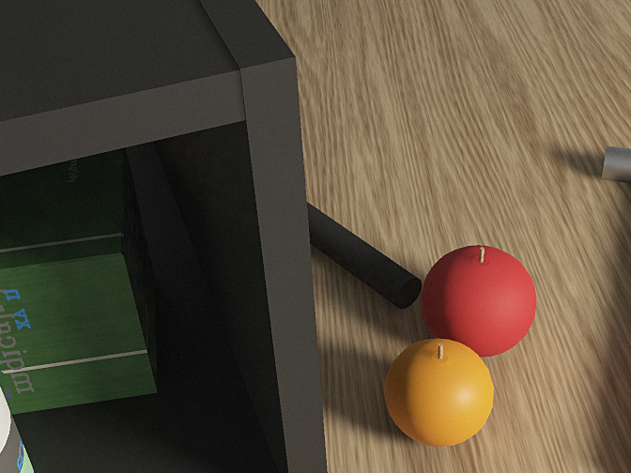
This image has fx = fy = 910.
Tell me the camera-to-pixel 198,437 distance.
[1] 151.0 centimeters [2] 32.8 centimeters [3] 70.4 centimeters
[2]

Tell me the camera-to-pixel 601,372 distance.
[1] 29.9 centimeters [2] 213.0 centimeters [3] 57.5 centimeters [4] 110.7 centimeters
[3]

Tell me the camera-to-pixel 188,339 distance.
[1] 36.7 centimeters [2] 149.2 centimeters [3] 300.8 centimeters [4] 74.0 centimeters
[1]

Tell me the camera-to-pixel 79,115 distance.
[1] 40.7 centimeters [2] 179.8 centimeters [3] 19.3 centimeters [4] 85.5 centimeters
[3]

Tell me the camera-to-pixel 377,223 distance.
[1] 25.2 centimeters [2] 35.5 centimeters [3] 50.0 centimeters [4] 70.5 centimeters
[4]

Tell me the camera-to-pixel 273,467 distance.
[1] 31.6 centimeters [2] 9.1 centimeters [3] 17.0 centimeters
[1]

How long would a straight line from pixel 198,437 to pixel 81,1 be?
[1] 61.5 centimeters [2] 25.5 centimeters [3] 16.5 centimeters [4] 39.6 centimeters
[3]

